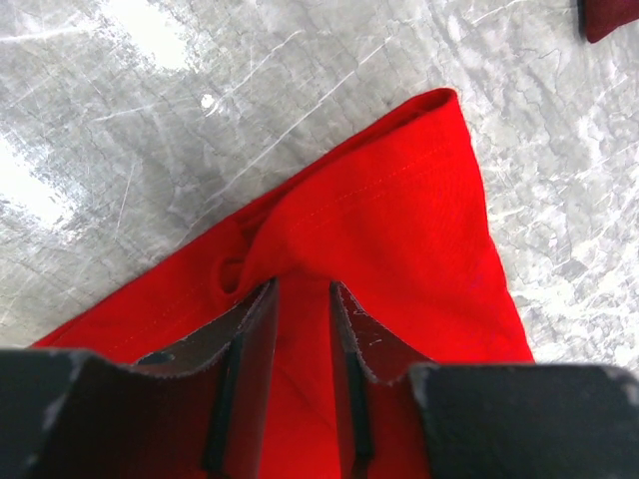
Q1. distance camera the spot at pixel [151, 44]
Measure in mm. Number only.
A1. 116

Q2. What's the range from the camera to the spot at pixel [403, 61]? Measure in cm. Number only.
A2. 14.8

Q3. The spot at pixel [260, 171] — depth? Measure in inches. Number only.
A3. 5.5

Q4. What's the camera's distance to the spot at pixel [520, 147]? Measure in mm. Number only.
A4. 183

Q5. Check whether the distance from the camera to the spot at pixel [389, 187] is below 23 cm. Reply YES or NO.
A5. YES

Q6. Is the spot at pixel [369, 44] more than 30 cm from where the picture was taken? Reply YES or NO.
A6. NO

